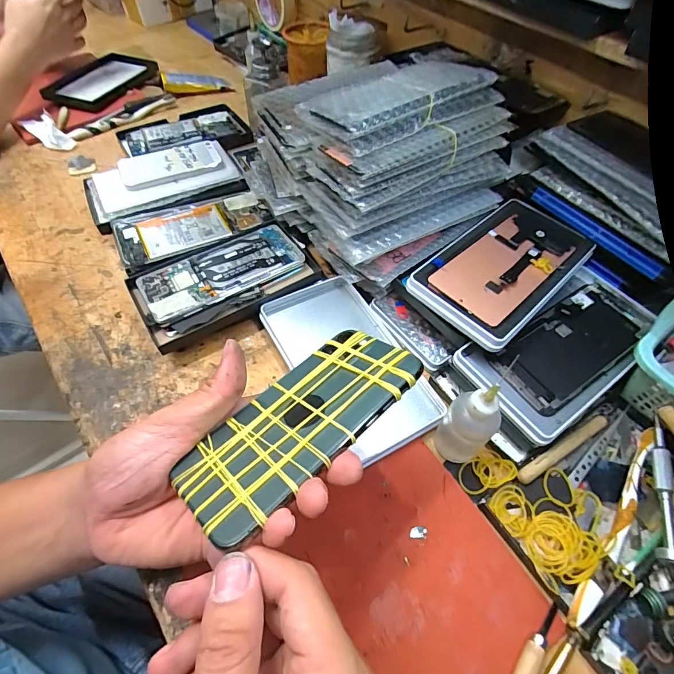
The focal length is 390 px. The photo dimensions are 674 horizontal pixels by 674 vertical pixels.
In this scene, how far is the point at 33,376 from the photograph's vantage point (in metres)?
1.12

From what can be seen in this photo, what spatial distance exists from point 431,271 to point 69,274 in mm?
389

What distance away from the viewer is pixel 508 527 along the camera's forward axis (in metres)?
0.30

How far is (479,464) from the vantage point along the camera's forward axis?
32.7 centimetres

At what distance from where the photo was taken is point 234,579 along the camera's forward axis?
162mm

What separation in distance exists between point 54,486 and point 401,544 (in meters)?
0.23

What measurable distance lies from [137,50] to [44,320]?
26.16 inches

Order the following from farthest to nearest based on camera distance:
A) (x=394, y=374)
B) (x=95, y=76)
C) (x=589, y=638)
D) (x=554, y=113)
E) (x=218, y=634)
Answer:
1. (x=95, y=76)
2. (x=554, y=113)
3. (x=589, y=638)
4. (x=394, y=374)
5. (x=218, y=634)

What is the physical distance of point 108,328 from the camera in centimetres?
39.8

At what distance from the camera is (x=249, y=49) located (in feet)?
2.04

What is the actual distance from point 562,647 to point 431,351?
230mm

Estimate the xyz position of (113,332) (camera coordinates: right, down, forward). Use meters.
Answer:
(-0.224, -0.004, 0.394)

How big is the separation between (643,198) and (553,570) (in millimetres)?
298

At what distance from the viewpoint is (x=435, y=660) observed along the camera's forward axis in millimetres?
251

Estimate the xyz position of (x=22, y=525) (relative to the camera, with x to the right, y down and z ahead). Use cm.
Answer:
(-18.1, 10.8, 22.6)

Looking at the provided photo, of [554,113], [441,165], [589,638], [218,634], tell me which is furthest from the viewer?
[554,113]

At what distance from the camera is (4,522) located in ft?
0.75

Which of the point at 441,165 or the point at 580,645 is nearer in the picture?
the point at 580,645

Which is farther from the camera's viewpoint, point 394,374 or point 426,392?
point 426,392

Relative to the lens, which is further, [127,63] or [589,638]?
[127,63]

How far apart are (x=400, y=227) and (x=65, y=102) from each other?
1.912 ft

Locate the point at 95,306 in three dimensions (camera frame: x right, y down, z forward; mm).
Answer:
(-252, -32, 411)

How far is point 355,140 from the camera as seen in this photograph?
0.32 metres
